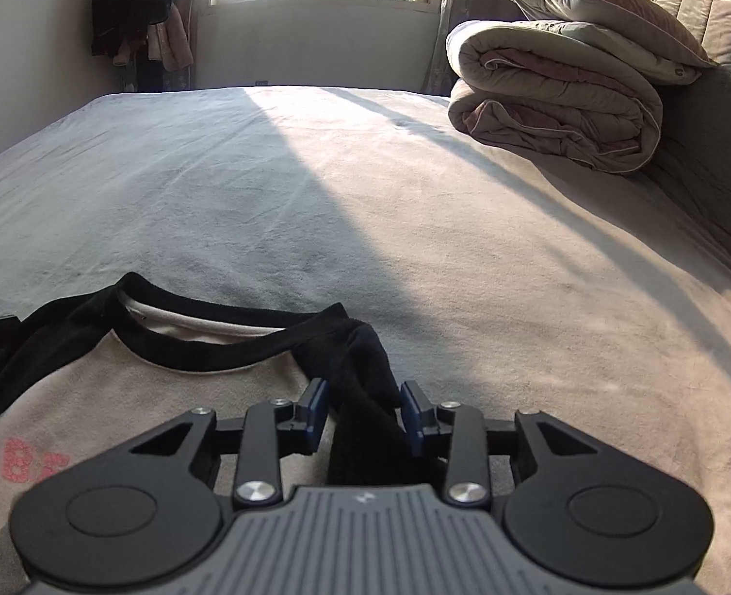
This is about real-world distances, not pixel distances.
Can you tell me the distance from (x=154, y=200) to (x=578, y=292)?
0.456 m

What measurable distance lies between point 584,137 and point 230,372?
0.779 m

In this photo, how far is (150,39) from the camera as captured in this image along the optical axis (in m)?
1.457

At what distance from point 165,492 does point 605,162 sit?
33.38 inches

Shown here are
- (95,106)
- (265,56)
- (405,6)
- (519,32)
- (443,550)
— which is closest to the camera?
(443,550)

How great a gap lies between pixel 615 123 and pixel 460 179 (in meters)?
0.481

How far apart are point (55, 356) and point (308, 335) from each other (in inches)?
7.23

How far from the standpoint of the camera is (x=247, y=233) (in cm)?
31.6

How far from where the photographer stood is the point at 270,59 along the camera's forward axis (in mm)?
1843

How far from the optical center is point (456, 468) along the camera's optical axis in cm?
6.4

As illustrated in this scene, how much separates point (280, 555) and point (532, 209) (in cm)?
45.0

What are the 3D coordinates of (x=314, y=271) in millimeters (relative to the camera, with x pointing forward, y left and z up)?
(278, 39, 20)

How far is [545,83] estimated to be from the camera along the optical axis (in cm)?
57.0

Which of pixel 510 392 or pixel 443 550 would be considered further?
pixel 510 392

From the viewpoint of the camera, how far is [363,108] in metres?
0.790

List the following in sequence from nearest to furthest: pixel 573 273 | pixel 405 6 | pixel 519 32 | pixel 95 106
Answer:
pixel 573 273 < pixel 519 32 < pixel 95 106 < pixel 405 6

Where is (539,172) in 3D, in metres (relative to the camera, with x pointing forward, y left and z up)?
(0.532, -0.293, 0.211)

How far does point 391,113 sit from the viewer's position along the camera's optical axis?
0.752 m

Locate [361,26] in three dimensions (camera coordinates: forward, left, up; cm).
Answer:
(171.4, 2.2, 161.7)

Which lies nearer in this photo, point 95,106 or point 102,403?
point 102,403

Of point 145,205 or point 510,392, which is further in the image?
point 145,205

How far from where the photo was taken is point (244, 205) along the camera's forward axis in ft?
1.175

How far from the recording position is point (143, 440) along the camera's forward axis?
67 mm
